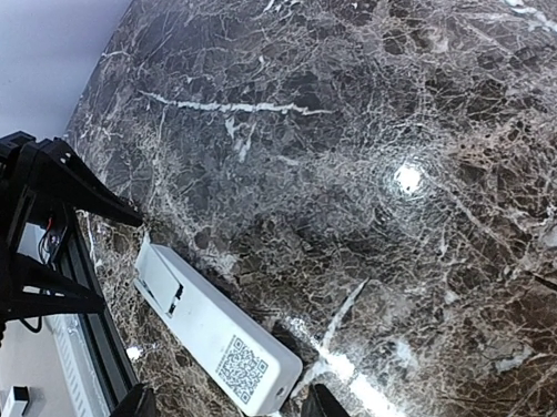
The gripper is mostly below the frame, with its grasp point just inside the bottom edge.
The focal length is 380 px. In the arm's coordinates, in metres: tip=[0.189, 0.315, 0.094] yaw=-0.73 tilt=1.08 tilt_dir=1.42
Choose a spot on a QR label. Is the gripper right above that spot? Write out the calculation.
QR label: pixel (241, 369)
Going straight down, the gripper lands at: (370, 377)
Gap right in the picture ~ -0.060 m
Gap up in the picture ~ 0.005 m
Picture right, in the arm's axes = (cos(yaw), sin(yaw)) = (cos(-0.73), sin(-0.73)) = (0.745, -0.667)
Picture up, in the arm's axes = (-sin(yaw), cos(yaw)) = (0.667, 0.745)
Move = gap right * picture right + gap up * picture up = -0.060 * (0.745, -0.667) + 0.005 * (0.667, 0.745) = (-0.041, 0.044) m
Target = tip + move = (0.189, 0.315) + (-0.041, 0.044) = (0.148, 0.359) m
Length of the move = sqrt((-0.041)**2 + 0.044**2) = 0.060 m
Lined up (within 0.02 m)? 0.060 >= 0.02, so no
